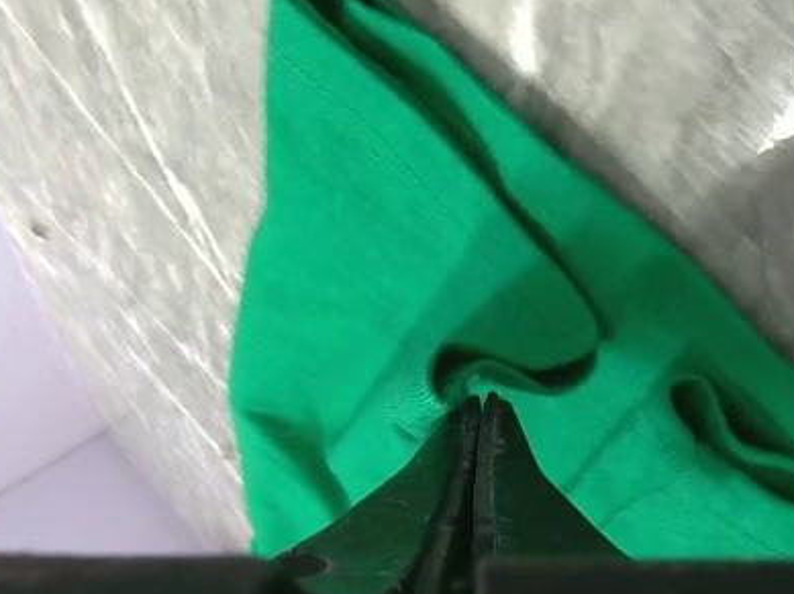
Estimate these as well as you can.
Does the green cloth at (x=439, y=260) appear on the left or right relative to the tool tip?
left
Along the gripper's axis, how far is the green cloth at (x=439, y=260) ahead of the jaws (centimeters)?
3.5
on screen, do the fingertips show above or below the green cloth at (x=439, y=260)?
below
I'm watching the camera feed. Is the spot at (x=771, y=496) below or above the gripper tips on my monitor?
below
